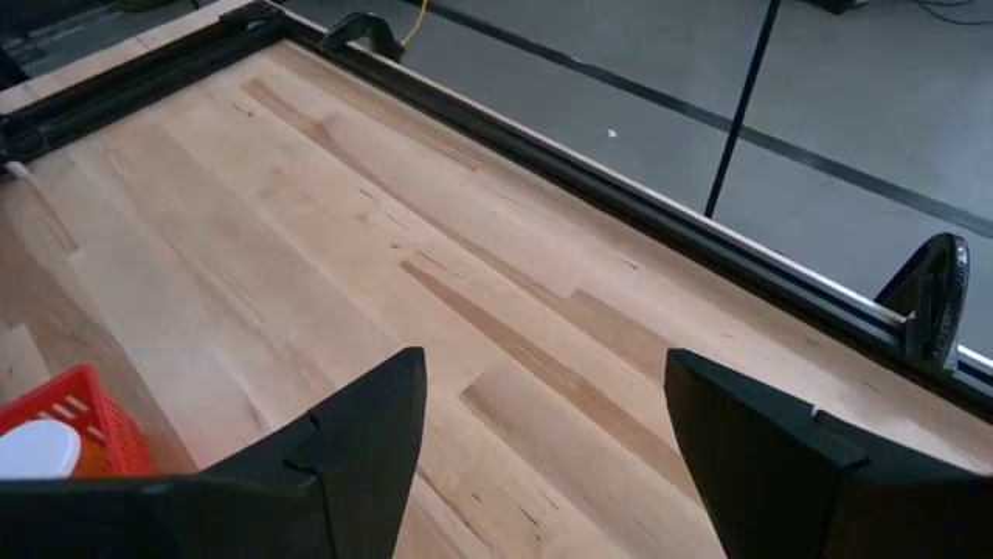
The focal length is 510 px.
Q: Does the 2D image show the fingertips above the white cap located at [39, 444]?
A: Yes.
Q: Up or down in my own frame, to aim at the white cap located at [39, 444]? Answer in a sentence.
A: Go down to aim at the white cap located at [39, 444].
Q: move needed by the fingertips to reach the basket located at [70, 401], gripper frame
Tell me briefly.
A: Should be 25.4 centimeters left, 10.5 centimeters down and 14.0 centimeters forward.
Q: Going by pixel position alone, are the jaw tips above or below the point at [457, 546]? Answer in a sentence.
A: In the image, the jaw tips are above the point at [457, 546].
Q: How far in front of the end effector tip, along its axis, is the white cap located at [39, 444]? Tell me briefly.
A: Estimated 10.1 centimeters.
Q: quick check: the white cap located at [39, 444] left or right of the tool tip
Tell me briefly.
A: Left.
